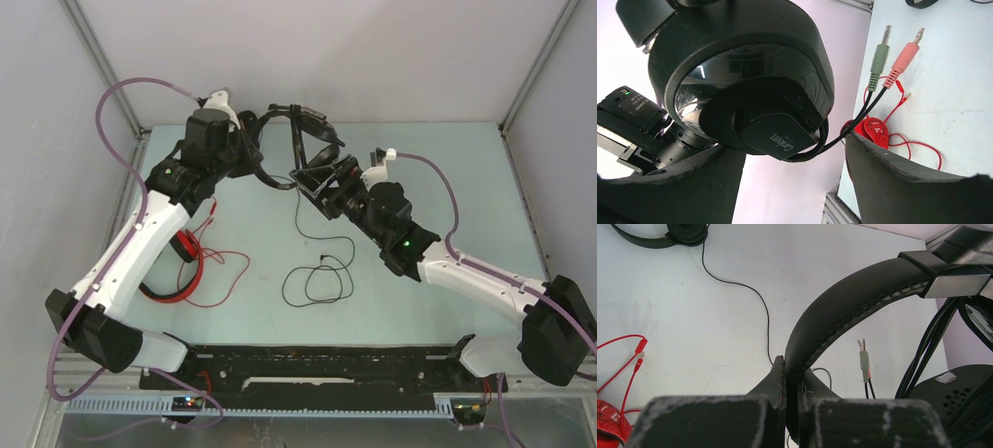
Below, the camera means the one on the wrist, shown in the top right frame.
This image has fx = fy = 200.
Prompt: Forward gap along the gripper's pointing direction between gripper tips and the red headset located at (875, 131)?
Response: ~17.9 centimeters

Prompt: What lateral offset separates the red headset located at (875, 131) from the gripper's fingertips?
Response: Right: 18.2 centimeters

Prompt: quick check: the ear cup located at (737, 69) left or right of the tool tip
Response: Left

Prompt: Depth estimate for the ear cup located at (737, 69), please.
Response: ~6.5 centimeters

